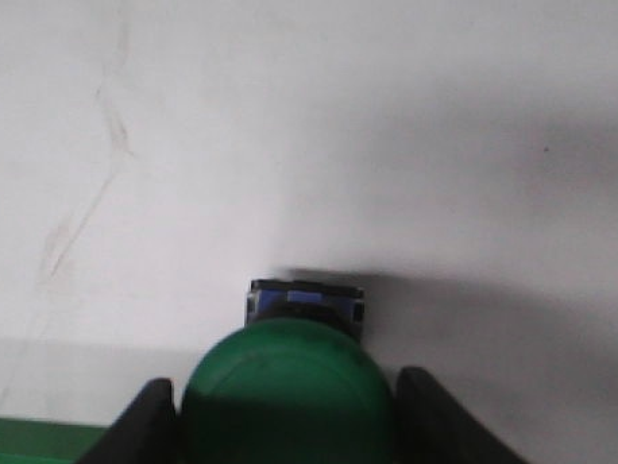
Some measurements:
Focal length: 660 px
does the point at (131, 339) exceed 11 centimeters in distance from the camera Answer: Yes.
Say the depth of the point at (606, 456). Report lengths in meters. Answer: 0.192
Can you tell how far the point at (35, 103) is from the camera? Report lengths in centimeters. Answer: 19.7
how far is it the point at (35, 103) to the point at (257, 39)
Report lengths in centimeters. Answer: 6.9
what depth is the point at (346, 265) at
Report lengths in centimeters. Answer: 19.3
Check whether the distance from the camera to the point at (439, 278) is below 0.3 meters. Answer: Yes.
